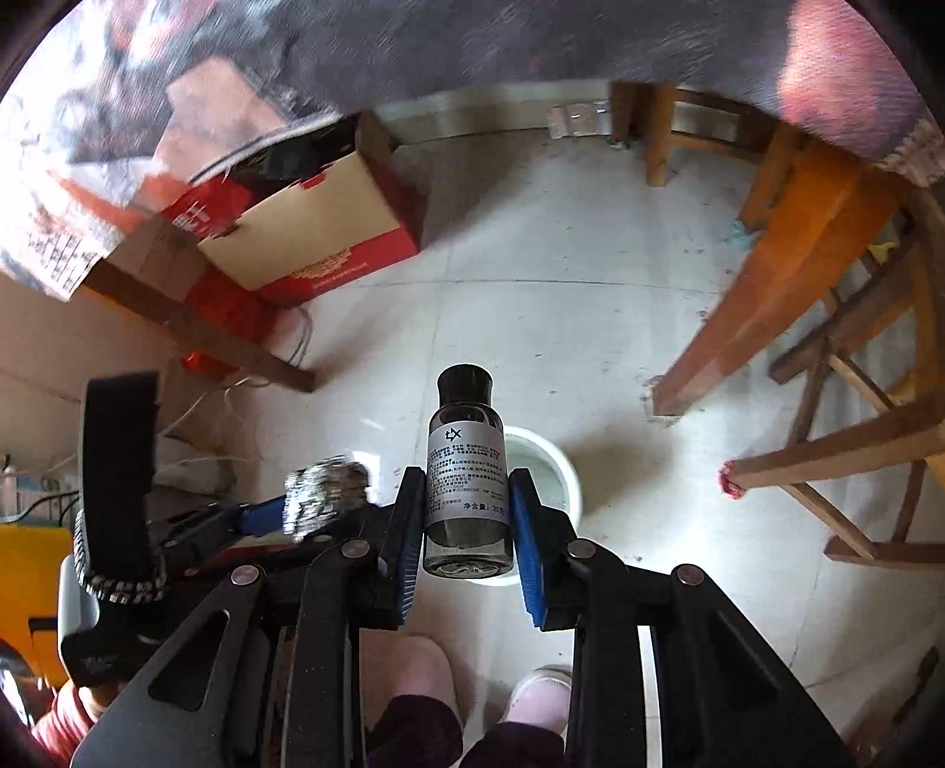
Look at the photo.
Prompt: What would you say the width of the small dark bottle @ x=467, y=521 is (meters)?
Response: 0.024 m

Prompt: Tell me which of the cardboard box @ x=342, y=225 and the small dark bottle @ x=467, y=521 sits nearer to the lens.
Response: the small dark bottle

